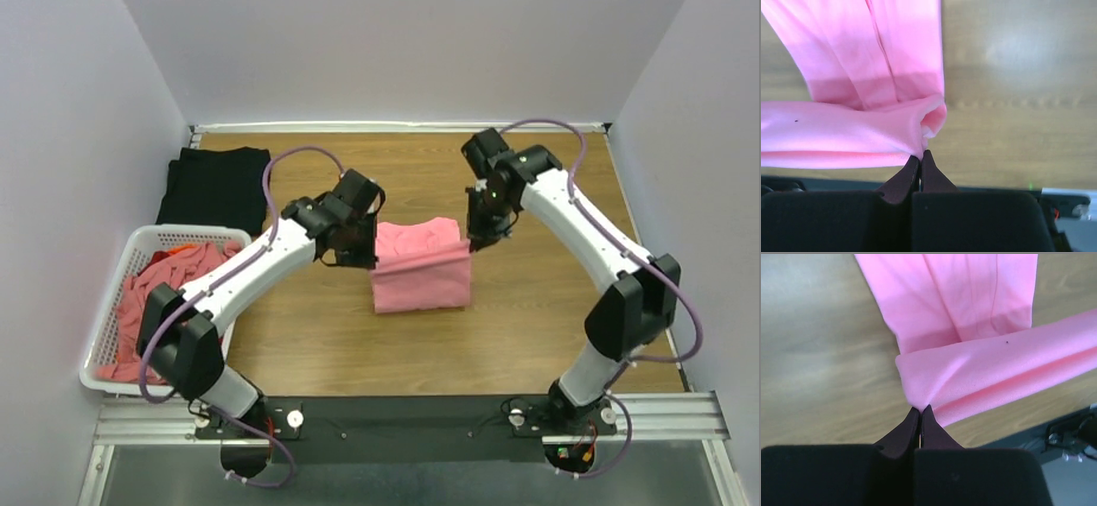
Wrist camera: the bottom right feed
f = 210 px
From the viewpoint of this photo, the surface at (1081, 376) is 39.1 centimeters away.
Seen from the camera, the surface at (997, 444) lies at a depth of 40.5 centimeters.
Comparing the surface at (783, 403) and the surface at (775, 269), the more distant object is the surface at (783, 403).
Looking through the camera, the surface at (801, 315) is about 21.5 centimeters away.
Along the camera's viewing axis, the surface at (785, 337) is 21.9 centimeters out.
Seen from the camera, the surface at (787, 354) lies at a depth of 22.7 centimeters.
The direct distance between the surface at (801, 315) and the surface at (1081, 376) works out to 46.5 centimeters.
